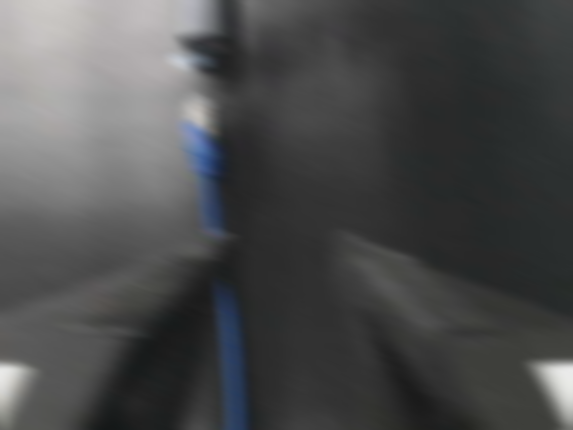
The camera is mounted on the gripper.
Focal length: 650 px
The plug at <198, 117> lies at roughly 11.9 inches from the camera.
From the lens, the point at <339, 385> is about 11.0 inches away.
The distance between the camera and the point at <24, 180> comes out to 12.0 inches.
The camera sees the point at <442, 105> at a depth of 12.2 inches.
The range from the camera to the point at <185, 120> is 12.2 inches.
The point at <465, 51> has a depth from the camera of 12.4 inches.
